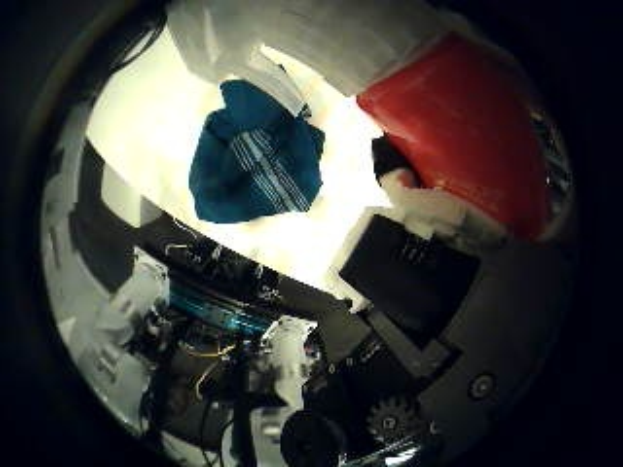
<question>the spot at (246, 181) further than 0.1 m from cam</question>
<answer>yes</answer>
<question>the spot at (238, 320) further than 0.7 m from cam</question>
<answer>no</answer>
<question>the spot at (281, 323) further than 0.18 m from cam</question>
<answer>yes</answer>
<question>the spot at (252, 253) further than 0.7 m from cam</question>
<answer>no</answer>
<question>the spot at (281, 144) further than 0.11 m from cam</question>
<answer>yes</answer>
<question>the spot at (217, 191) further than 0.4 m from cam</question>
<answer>no</answer>
